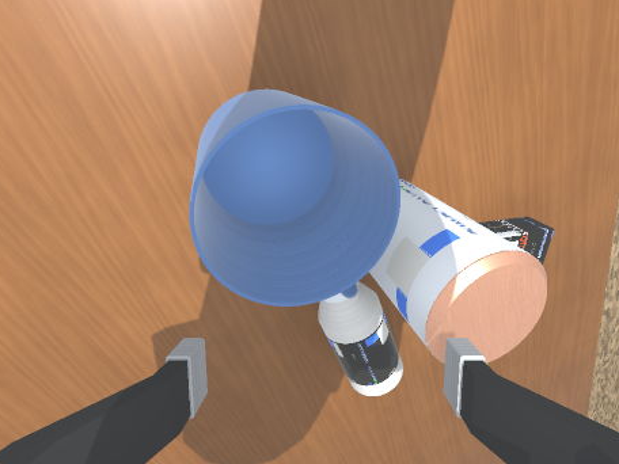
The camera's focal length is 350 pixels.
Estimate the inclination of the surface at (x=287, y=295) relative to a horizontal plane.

Around 90°

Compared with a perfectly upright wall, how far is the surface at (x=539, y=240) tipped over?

Around 90°

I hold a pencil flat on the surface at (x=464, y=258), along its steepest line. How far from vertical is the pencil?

Around 0°

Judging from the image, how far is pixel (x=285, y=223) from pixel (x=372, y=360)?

Around 0.12 meters

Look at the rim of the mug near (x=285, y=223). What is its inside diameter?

Around 0.08 meters

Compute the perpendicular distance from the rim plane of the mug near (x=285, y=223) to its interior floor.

Around 0.09 meters

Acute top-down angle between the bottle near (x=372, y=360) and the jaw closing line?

Around 69°

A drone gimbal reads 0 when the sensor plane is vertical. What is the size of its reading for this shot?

Around 61°

